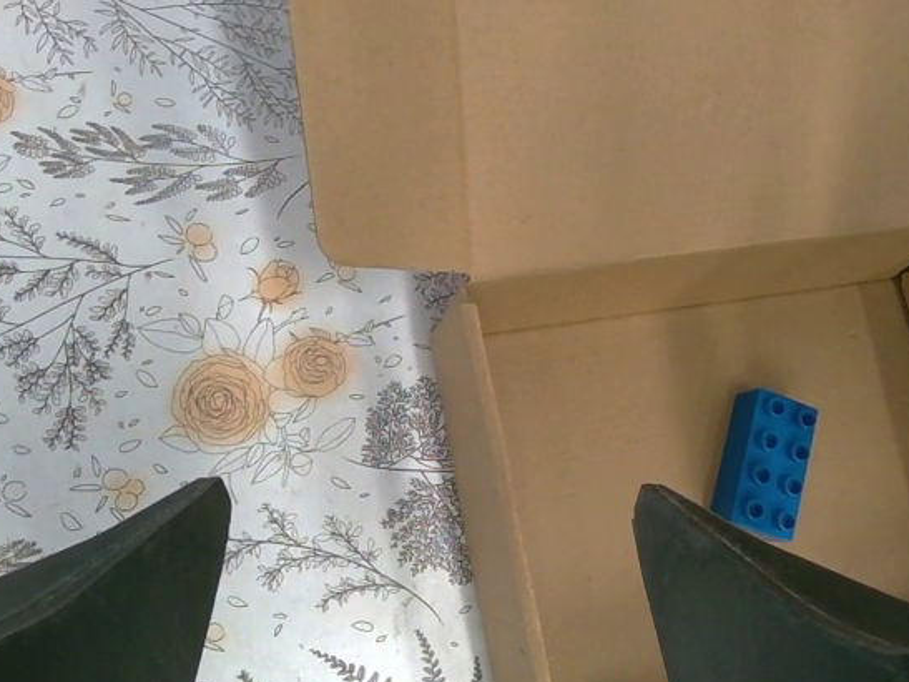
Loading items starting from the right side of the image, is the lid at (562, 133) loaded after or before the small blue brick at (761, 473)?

after

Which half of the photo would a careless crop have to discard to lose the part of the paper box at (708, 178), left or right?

right

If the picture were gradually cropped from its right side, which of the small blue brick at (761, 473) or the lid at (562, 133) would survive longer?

the lid

